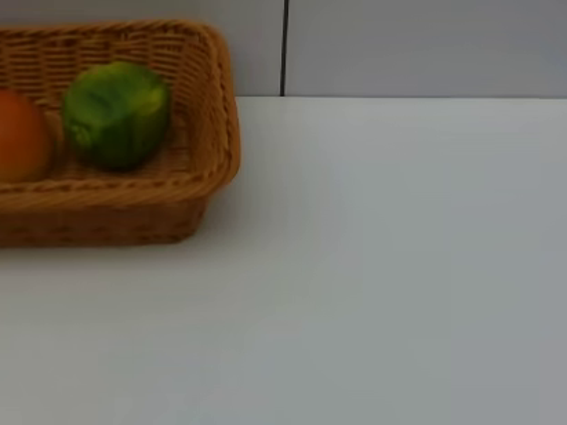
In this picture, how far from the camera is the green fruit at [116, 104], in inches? About 20.3 in.
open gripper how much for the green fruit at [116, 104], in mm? I'd say 66 mm.
